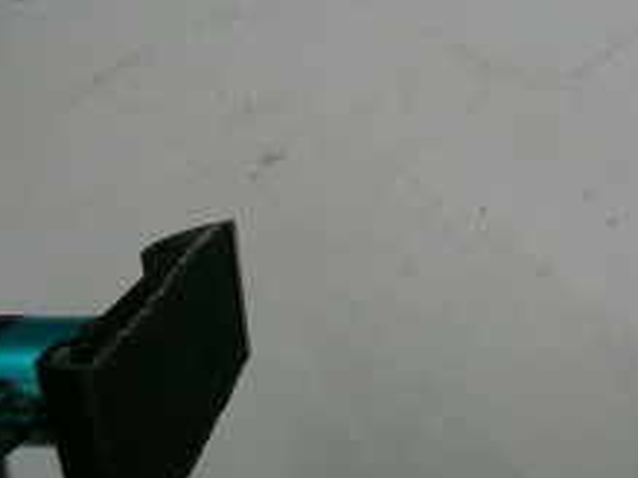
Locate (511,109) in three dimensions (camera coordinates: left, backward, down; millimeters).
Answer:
(-77, -245, -52)

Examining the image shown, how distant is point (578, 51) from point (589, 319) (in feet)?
0.446

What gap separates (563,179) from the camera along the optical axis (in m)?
0.219

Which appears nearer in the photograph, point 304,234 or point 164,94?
point 304,234

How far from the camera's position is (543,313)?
0.616 ft

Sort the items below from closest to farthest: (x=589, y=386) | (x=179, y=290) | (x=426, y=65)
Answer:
(x=179, y=290) → (x=589, y=386) → (x=426, y=65)

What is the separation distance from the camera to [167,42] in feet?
0.996

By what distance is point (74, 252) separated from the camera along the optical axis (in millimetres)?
230

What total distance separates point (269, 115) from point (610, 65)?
14.5 cm

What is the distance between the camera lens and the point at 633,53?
25.6 cm

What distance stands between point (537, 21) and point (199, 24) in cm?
15.8

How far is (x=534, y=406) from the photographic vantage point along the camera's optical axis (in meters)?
0.170

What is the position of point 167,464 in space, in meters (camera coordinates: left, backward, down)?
(0.018, -0.081, 0.027)

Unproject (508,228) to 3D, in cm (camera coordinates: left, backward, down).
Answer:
(-6.5, -20.9, -0.3)

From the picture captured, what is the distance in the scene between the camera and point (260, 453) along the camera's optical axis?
17.7 centimetres

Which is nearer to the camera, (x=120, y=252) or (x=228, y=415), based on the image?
(x=228, y=415)

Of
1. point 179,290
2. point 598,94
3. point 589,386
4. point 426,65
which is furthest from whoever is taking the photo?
point 426,65

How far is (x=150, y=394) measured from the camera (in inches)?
3.08

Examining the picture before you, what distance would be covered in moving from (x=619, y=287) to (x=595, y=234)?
0.022 m

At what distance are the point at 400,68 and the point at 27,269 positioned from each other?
159mm

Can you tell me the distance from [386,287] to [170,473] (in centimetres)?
12.8

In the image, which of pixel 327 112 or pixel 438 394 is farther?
pixel 327 112

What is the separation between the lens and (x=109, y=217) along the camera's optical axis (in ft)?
0.782
